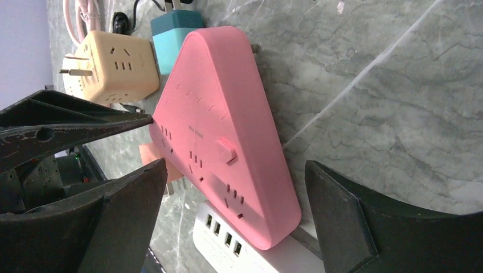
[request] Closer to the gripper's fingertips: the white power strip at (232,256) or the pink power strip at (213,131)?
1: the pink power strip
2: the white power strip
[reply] 1: the pink power strip
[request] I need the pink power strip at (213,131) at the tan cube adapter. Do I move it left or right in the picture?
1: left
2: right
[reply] 1: left
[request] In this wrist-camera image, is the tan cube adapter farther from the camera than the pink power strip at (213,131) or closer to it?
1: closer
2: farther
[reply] 2: farther
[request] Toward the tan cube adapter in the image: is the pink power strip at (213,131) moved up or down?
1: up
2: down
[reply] 1: up
